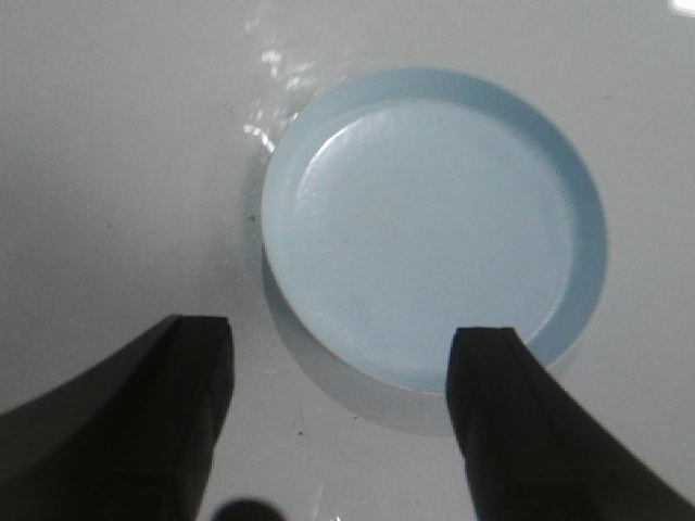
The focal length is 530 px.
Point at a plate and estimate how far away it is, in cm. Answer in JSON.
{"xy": [430, 208], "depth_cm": 29.8}
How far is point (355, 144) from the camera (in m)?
0.306
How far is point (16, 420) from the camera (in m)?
0.074
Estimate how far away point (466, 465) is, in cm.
9.8
